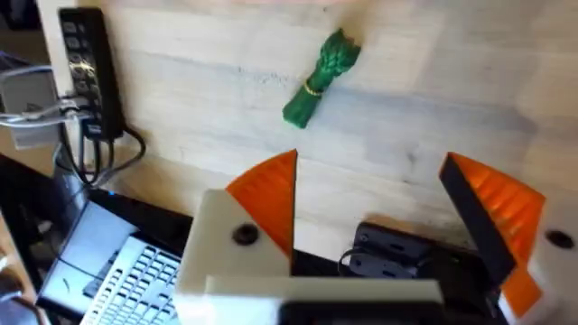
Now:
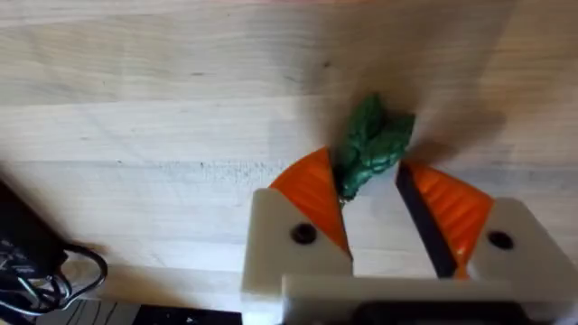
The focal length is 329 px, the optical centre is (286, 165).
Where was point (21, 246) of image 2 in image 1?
[101, 113]
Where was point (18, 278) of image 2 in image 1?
[84, 136]
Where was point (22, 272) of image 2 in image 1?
[91, 131]
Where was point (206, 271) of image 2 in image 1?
[212, 170]
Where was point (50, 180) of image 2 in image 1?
[141, 67]
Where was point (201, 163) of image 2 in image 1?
[239, 68]
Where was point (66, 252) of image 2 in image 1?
[124, 132]
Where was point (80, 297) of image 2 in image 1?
[113, 181]
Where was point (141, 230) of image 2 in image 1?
[181, 123]
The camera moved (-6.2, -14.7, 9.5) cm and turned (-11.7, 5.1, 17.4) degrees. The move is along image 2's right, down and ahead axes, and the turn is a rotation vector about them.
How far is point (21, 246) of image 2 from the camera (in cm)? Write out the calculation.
In image 1: (101, 113)
Lens distortion: small
Corrected for the turn = (101, 113) rotated by (11.7, -5.1, -17.4) degrees = (34, 107)
Disparity in y = 107 - 246 = -139 px
Pixels from centre = 107 - 165 = -58 px
Depth = (focal length * move down - pixels from centre * move ahead) / disparity = (329 * (-14.7) - (-58) * 9.5) / (-139) = (-4836.3 - (-551)) / (-139) = -4285.3 / (-139) = 30.8 cm
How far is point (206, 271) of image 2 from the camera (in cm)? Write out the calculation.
In image 1: (212, 170)
Lens distortion: small
Corrected for the turn = (212, 170) rotated by (11.7, -5.1, -17.4) degrees = (175, 130)
Disparity in y = 130 - 271 = -141 px
Pixels from centre = 130 - 165 = -35 px
Depth = (focal length * move down - pixels from centre * move ahead) / disparity = (329 * (-14.7) - (-35) * 9.5) / (-141) = (-4836.3 - (-332.5)) / (-141) = -4503.8 / (-141) = 31.9 cm
